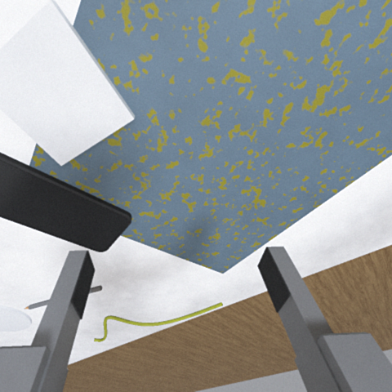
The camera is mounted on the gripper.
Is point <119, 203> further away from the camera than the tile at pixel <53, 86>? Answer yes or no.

Yes

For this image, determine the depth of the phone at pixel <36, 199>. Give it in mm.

176mm from the camera.

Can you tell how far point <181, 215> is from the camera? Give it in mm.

The camera is 224mm from point <181, 215>.

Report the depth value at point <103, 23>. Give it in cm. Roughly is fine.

The camera is 12cm from point <103, 23>.

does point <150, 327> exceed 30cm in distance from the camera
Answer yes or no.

Yes

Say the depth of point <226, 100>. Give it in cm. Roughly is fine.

The camera is 16cm from point <226, 100>.

